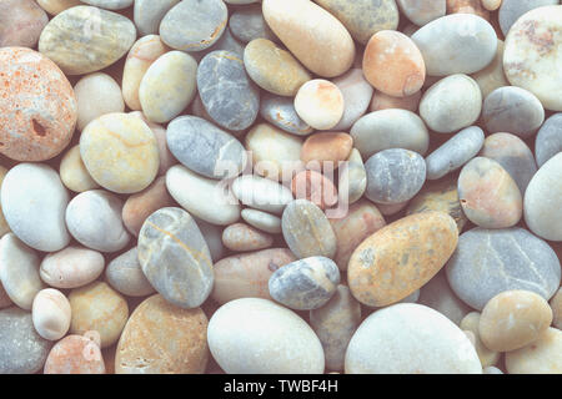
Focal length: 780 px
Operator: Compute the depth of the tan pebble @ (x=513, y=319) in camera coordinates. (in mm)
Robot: 340 millimetres
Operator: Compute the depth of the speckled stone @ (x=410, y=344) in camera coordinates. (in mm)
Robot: 343 millimetres
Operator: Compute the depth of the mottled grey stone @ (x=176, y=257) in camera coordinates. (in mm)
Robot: 353 millimetres
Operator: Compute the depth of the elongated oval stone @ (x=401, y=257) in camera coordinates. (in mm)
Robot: 354 millimetres
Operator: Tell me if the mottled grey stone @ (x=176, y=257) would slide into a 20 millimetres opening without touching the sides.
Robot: no
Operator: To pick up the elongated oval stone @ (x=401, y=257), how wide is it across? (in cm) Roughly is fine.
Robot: 3 centimetres
